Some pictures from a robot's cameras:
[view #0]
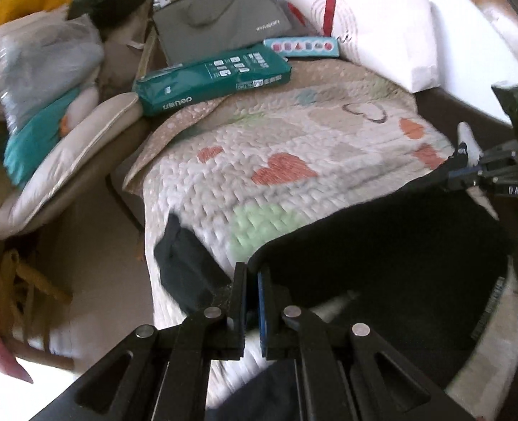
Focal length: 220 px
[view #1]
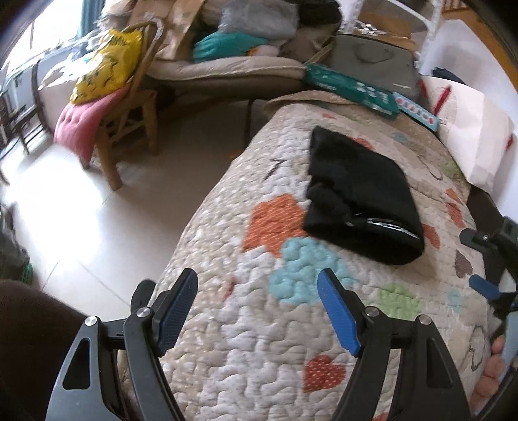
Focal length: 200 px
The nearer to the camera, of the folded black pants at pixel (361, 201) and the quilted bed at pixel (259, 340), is the quilted bed.
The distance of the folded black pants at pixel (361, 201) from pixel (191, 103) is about 128.6 centimeters.
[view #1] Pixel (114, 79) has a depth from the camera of 40.1 centimeters.
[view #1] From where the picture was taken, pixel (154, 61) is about 47.8 centimeters away.
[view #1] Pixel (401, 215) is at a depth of 18.7 centimeters.
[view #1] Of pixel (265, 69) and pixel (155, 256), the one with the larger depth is pixel (155, 256).
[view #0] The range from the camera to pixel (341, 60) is 48.8 centimeters.
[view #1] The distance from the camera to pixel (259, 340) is 15.2 centimeters.
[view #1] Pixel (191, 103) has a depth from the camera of 109.9 centimeters.
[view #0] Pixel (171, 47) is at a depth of 48.5 centimeters.
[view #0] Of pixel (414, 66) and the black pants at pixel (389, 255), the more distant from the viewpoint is pixel (414, 66).
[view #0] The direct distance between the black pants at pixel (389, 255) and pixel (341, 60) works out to 55.9 centimeters.
